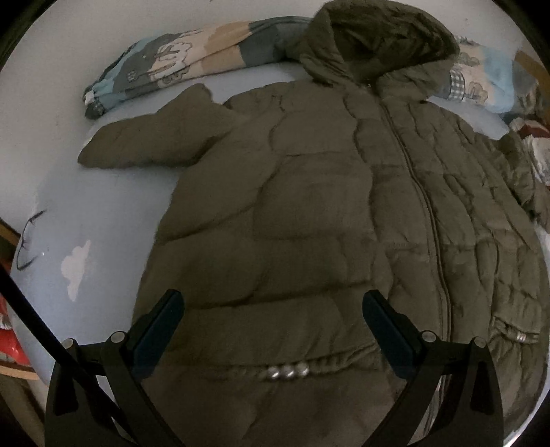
From the camera's viewpoint, the closer of pixel (379, 380) and pixel (223, 232) is pixel (379, 380).
Along the camera's viewing axis, pixel (423, 282) is 5.0 inches out.
Between pixel (418, 191) and pixel (208, 308), the one closer to the camera is pixel (208, 308).
The actual distance between pixel (285, 163) and pixel (208, 308) is close to 5.7 inches.
In this image, the depth of pixel (161, 211) is roughly 9.0 inches.
In camera coordinates, pixel (285, 163) has a depth of 7.8 inches.
